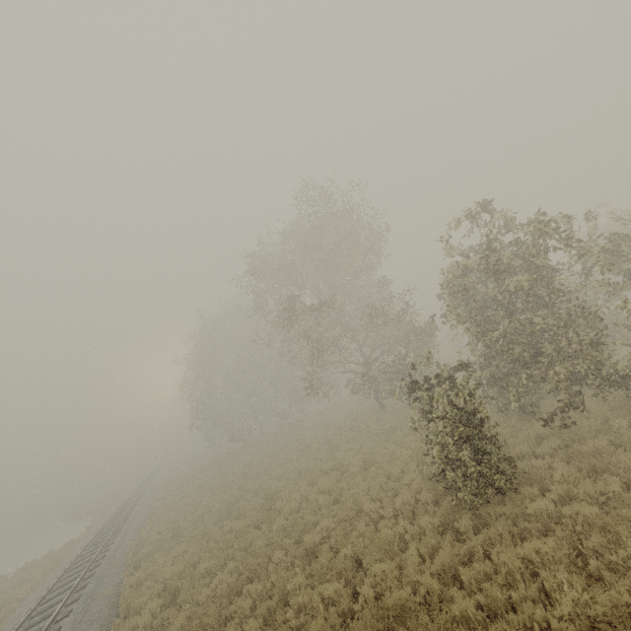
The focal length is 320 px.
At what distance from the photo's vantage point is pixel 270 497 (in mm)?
15617

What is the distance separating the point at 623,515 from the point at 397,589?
15.0 ft

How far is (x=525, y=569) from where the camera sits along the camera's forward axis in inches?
229

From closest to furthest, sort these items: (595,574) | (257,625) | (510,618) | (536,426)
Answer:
(510,618) → (595,574) → (257,625) → (536,426)

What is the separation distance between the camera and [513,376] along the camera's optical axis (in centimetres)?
1157

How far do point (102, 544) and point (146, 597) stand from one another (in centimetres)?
1265

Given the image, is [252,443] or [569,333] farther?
[252,443]

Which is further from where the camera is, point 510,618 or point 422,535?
point 422,535

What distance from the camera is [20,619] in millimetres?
13336

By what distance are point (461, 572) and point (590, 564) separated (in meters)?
2.23

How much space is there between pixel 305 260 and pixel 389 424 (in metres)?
12.9

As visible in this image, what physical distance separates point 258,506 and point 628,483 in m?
14.1

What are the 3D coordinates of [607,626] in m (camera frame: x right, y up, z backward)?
(4.05, -4.31, -4.37)

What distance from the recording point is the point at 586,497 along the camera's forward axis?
6.70m

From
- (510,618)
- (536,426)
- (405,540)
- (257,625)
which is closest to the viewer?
(510,618)

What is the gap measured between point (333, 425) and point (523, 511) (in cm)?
1887

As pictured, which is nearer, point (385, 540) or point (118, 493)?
point (385, 540)

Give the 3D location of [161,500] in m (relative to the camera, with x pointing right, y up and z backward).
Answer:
(-12.72, -15.24, -26.02)

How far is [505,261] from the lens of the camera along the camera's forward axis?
9.33m

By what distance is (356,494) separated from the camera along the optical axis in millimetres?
11734

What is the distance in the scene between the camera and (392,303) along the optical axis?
20.5m
